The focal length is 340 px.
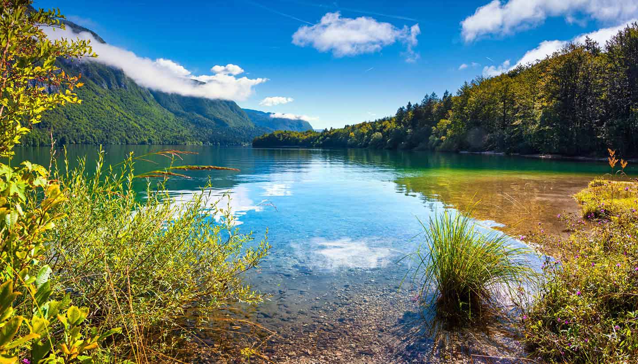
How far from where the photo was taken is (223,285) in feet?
18.2

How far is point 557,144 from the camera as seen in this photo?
5884 cm

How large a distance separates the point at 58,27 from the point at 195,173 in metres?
38.7

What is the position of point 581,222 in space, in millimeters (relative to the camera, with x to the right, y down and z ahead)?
(7374, 1135, 9656)

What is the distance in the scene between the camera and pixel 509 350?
5.06 metres

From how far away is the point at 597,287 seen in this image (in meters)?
4.97

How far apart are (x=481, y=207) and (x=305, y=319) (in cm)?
1272

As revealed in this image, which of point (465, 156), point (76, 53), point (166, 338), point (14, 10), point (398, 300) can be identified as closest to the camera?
point (14, 10)

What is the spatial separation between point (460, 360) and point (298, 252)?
5950mm

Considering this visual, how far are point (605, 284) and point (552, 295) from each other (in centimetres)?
69

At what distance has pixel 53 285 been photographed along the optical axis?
3461 mm

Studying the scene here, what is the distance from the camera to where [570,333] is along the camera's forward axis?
14.7ft

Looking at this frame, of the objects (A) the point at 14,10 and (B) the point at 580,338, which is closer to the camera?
(A) the point at 14,10

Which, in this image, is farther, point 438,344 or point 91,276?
point 438,344

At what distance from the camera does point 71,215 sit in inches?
164

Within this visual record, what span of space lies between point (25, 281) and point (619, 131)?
67.9 meters

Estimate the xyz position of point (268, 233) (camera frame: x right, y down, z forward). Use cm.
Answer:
(-182, 184, 1228)

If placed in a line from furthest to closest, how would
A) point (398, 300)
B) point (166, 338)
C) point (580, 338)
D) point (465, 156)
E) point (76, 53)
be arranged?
point (465, 156), point (398, 300), point (166, 338), point (580, 338), point (76, 53)

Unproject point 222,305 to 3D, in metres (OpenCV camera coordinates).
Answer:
(-1.87, 2.39, 6.63)

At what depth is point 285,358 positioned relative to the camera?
5.12m

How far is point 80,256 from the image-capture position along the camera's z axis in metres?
4.12

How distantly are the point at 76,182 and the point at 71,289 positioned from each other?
189cm

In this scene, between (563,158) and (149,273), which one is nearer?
(149,273)
